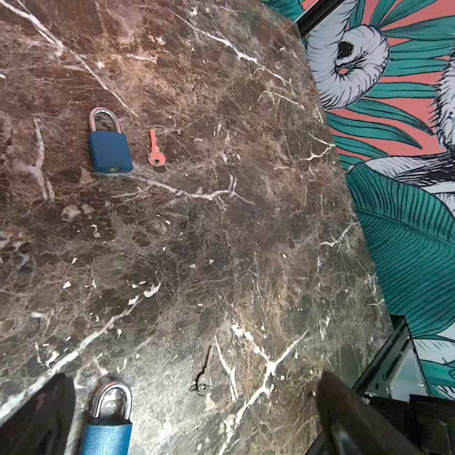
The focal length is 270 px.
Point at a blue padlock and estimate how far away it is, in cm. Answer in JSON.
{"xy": [110, 149], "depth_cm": 26.2}
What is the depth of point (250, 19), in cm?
52.2
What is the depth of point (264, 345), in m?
0.35
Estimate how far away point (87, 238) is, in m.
0.24
